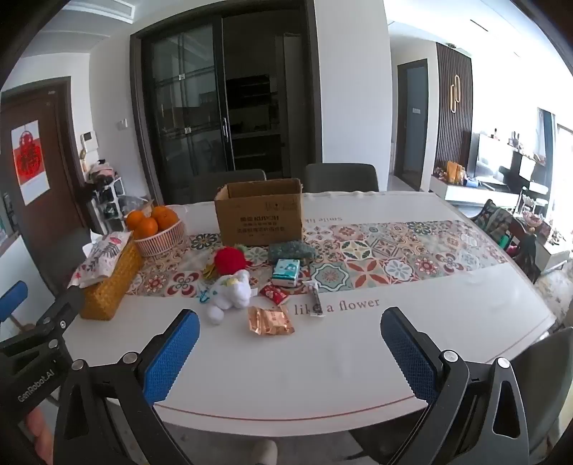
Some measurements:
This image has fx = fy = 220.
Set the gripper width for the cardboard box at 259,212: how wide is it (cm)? That'd be about 22.7 centimetres.
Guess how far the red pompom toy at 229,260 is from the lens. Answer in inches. It's roughly 19.8 inches from the lens.
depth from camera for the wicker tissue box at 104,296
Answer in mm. Its depth is about 390 millimetres.
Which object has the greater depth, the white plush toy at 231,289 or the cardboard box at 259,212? The cardboard box is the farther one.
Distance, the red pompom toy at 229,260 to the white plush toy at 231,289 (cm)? About 10.4 centimetres apart.
